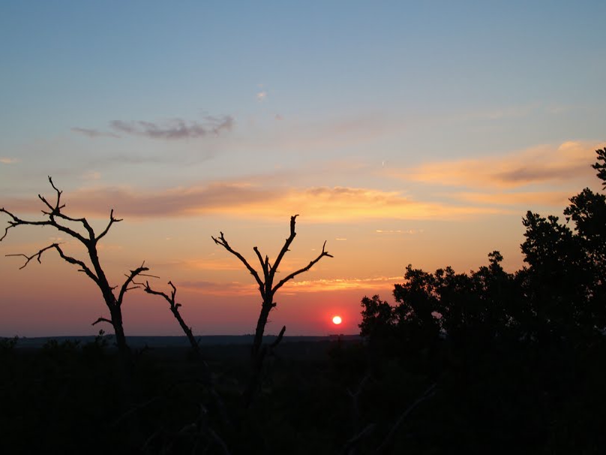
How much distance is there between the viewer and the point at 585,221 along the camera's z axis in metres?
20.3

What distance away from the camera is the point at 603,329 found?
64.2 feet

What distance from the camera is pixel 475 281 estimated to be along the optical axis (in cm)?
3443

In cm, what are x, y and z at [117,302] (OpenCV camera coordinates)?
(-366, 149, 1298)

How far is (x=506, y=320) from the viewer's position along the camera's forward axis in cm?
3097

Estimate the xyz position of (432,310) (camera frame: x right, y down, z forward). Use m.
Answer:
(7.08, 4.53, 35.40)

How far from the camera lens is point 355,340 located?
43.7m

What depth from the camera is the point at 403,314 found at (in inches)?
1422

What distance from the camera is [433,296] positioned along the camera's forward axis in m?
35.9

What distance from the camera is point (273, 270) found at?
37.9 ft

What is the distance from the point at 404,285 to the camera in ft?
121

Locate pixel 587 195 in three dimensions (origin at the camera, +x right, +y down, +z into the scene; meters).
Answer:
(9.13, -1.02, 20.62)
